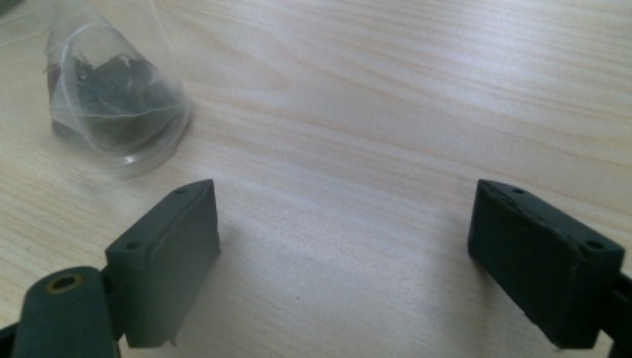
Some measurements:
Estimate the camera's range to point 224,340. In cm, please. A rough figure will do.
Depth: 9 cm.

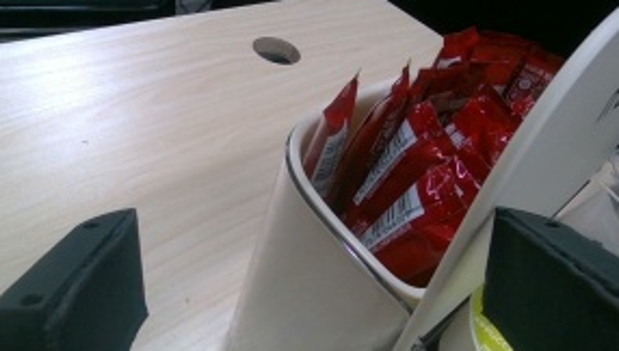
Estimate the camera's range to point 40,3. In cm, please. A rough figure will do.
Depth: 85 cm.

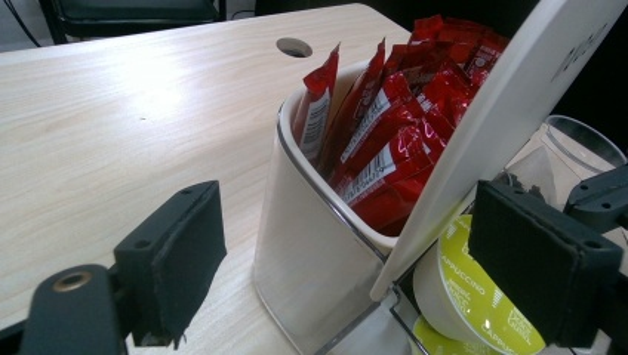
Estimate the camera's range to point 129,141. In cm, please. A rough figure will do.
Depth: 26 cm.

